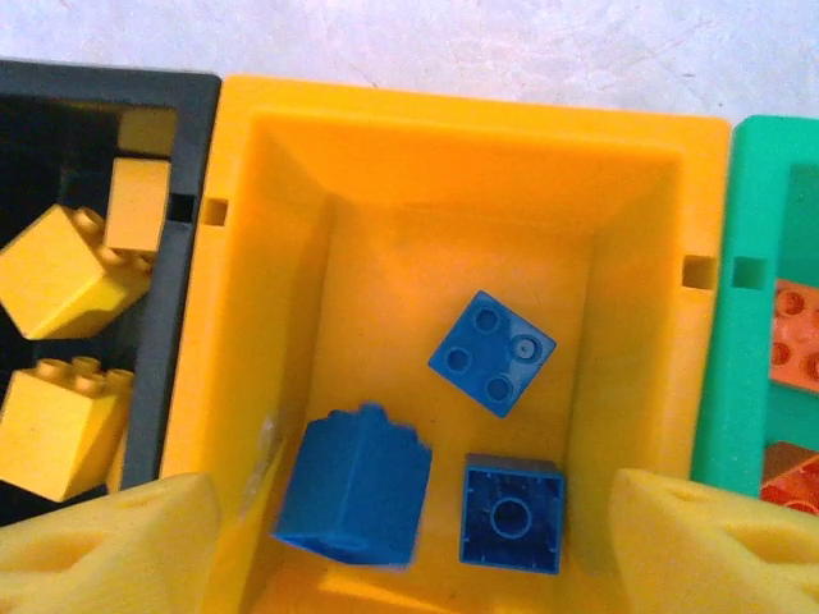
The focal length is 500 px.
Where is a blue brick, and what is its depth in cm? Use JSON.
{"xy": [353, 499], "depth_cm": 13.8}
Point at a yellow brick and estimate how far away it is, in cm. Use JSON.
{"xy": [67, 284], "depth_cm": 17.5}
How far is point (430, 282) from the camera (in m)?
0.191
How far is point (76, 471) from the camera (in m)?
0.176
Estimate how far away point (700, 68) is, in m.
0.185
